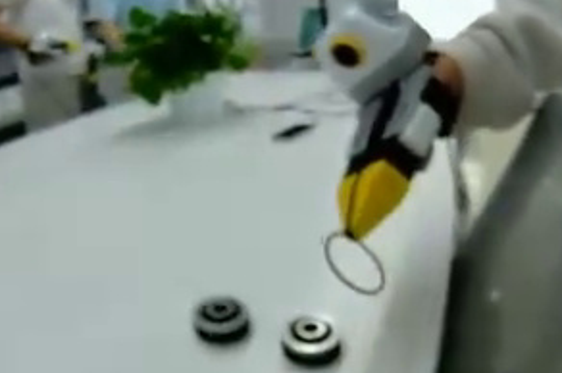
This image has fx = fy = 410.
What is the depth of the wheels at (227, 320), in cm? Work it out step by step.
Physical size ~ 4.2 cm
Edge pixels: (193, 320), (249, 320)
Size in pixels = 249 - 193 = 56 px
Depth = focal length * physical size / size in pixels = 410 * 4.2 / 56 = 30.8 cm
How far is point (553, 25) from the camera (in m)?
0.264
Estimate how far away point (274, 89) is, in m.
1.410
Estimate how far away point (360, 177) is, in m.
0.252
